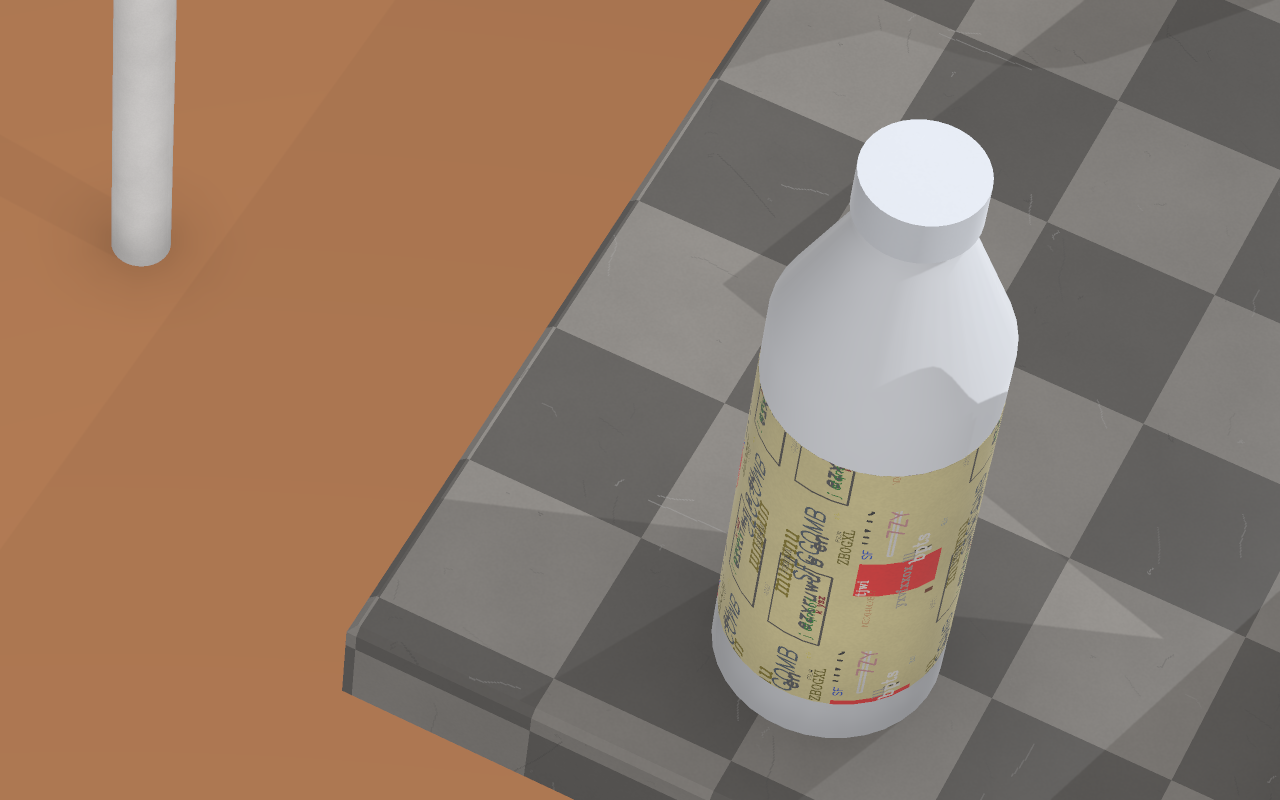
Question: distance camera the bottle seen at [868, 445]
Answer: 114.9 centimetres

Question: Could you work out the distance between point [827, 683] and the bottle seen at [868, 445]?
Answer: 9.6 centimetres

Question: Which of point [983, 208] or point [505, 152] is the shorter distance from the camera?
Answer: point [983, 208]

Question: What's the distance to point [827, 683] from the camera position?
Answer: 122.6 centimetres

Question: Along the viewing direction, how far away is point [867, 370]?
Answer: 113.7 centimetres

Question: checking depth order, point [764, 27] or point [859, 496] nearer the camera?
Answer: point [859, 496]

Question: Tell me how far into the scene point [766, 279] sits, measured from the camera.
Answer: 132.7 centimetres

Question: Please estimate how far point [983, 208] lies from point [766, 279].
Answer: 21.9 centimetres

